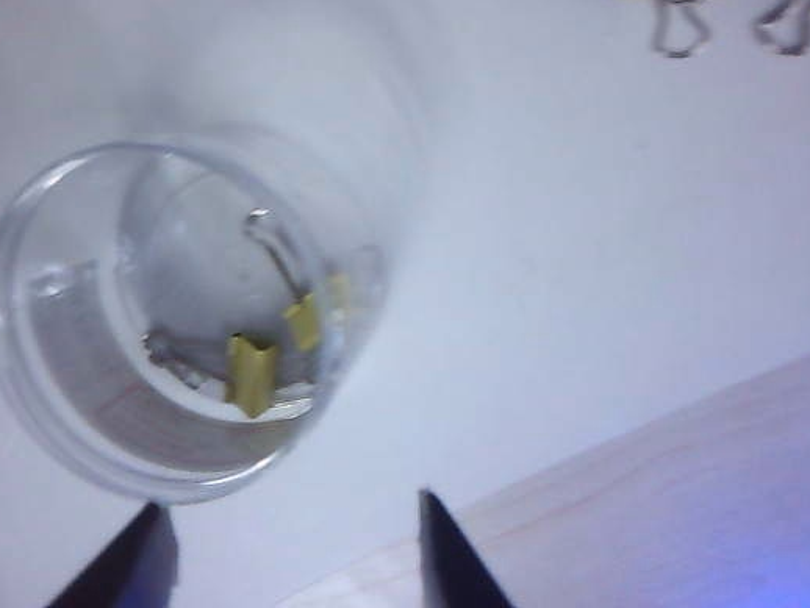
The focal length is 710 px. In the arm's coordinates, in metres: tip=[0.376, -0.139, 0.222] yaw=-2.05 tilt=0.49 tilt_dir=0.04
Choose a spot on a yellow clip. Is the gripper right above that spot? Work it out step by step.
Yellow clip: at (250, 364)
Spot straight below the gripper: (446, 315)
Error right in the picture ≈ -0.064 m
Error up in the picture ≈ -0.020 m
Picture right, in the arm's axes = (cos(yaw), sin(yaw)) = (cos(-2.05), sin(-2.05)) = (-0.461, -0.887)
Picture up, in the arm's axes = (-sin(yaw), cos(yaw)) = (0.887, -0.461)
Move = error right * picture right + error up * picture up = -0.064 * (-0.461, -0.887) + (-0.020) * (0.887, -0.461) = (0.012, 0.066) m
New position = tip + move = (0.376, -0.139) + (0.012, 0.066) = (0.388, -0.073) m
Distance to move = sqrt(0.012^2 + 0.066^2) = 0.067 m
Lined up (within 0.02 m)? 0.067 >= 0.02, so no
